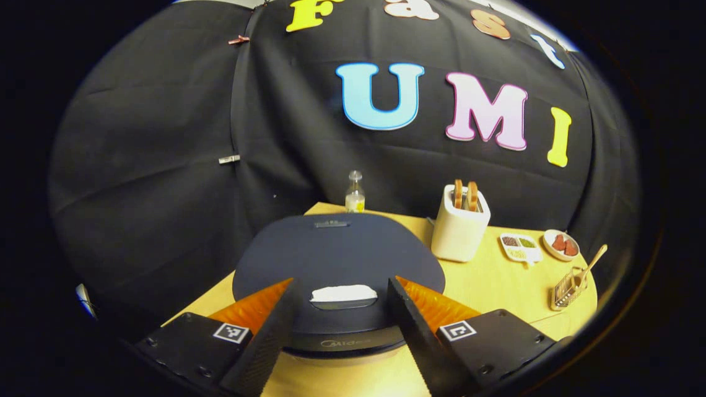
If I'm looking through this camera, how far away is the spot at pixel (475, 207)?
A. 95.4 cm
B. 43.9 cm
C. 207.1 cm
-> B
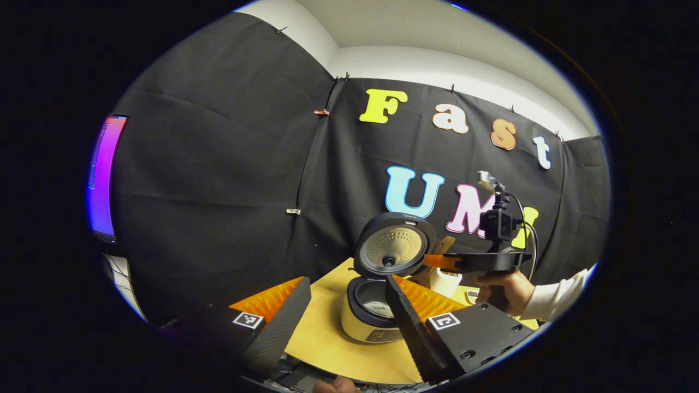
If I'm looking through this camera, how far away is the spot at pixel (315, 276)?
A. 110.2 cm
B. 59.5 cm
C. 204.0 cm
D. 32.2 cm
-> A
